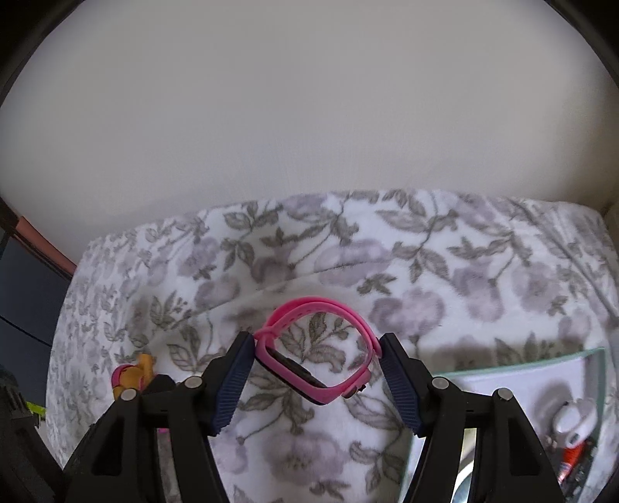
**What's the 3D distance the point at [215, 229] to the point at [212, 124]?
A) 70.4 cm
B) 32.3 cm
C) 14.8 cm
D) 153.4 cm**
C)

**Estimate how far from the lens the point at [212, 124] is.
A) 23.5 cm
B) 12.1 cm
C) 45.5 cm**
A)

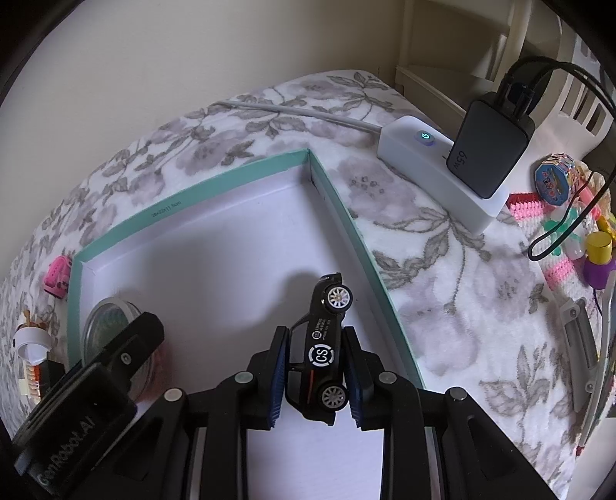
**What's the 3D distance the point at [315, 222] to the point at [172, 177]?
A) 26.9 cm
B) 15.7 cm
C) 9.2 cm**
B)

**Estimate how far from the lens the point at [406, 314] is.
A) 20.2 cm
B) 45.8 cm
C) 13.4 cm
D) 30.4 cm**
C)

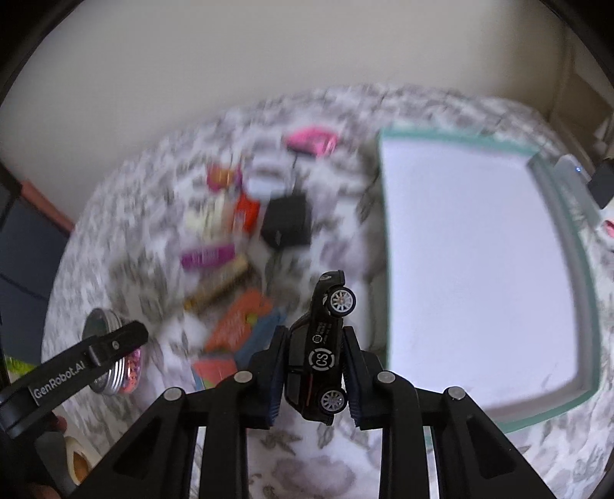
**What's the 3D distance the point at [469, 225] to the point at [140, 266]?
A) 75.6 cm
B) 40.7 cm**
B)

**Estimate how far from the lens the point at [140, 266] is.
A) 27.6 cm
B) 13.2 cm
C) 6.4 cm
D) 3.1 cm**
A)

